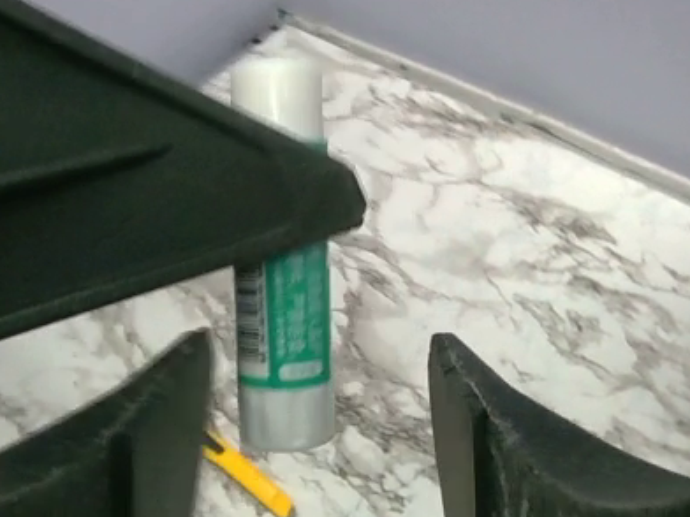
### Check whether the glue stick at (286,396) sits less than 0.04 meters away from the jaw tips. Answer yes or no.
Yes.

